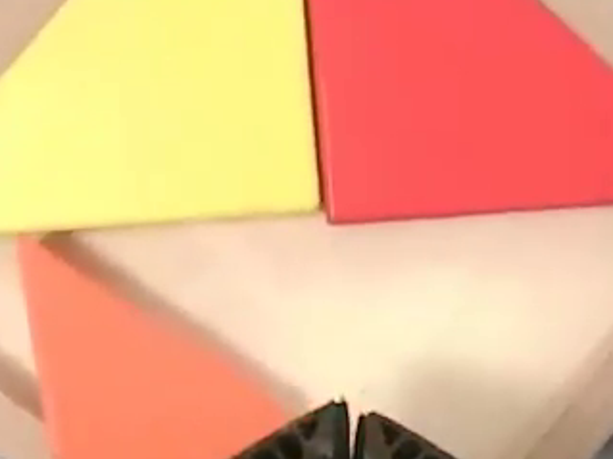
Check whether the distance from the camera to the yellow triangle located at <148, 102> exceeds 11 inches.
No
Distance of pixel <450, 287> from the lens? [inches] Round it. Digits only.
6
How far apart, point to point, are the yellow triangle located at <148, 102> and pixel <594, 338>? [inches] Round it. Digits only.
3
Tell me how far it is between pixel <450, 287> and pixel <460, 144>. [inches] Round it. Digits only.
1
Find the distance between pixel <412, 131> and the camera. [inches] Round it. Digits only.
6
